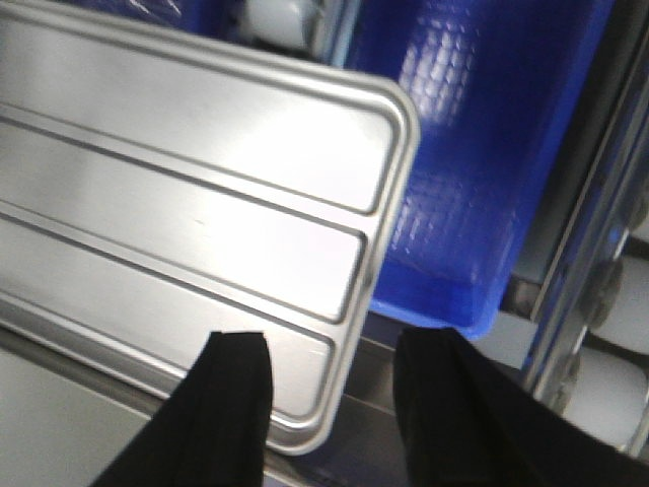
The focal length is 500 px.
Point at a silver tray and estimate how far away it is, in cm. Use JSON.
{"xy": [197, 187], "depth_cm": 18.1}
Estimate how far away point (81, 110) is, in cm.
18.8
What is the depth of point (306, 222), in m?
0.171
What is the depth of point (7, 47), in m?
0.190
